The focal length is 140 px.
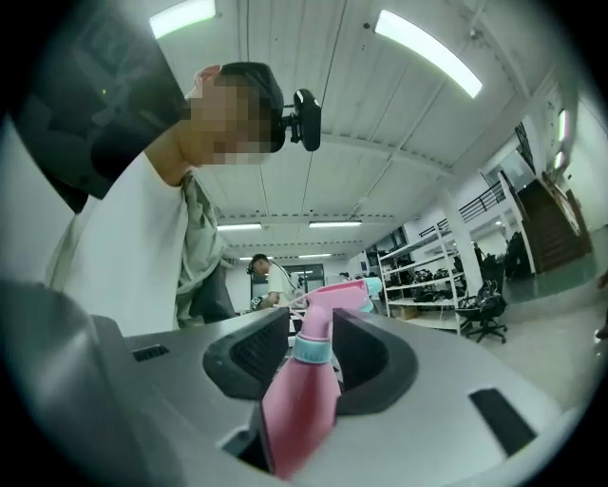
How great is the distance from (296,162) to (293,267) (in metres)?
4.386

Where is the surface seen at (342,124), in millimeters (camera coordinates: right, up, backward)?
(411, 1351, -1376)

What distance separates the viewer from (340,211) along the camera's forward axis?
10.600ft

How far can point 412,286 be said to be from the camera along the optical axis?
2.602m

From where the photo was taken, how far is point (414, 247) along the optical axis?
281.8 cm

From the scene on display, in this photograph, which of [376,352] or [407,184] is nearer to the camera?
[376,352]

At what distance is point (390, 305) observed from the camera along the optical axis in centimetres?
338.4

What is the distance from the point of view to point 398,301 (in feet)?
9.970

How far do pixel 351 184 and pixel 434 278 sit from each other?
2.433 metres

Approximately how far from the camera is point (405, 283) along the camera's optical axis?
3028 mm

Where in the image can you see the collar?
(313, 347)

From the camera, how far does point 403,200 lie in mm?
2884

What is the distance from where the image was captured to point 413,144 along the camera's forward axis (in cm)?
154.7

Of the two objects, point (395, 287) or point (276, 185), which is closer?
point (276, 185)

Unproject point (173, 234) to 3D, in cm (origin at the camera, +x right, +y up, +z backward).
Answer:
(-20.2, 0.9, -17.1)

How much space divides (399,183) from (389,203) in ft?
2.303

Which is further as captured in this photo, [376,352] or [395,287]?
[395,287]

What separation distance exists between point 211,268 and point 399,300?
13.555ft
